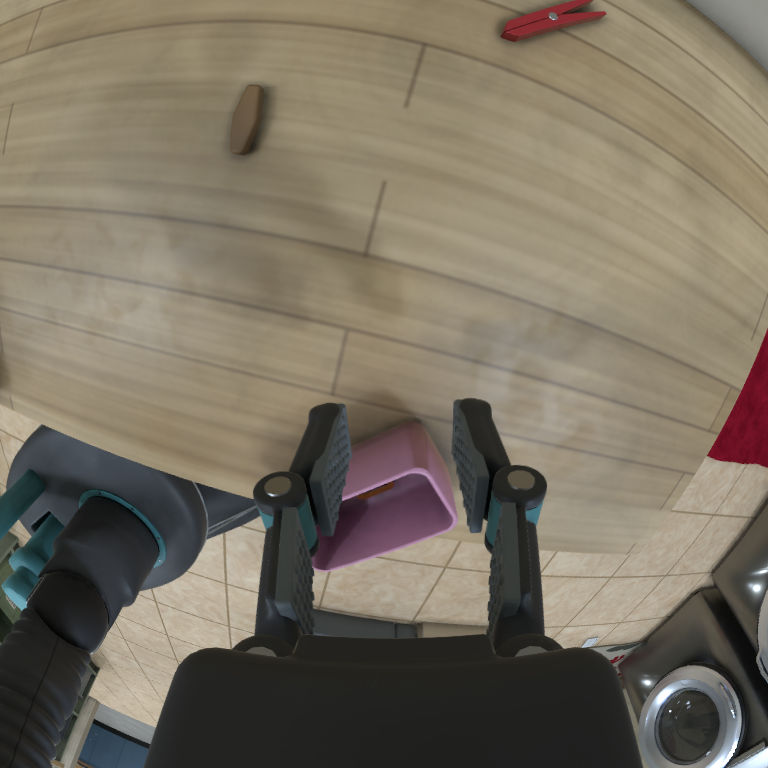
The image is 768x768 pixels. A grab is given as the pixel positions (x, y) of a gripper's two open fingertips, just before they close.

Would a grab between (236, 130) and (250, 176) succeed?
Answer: No

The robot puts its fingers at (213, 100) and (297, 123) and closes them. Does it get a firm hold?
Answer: Yes

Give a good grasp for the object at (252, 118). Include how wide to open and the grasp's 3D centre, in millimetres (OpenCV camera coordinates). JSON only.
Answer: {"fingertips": [[220, 120], [281, 122]], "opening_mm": 36, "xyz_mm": [-71, -139, 164]}

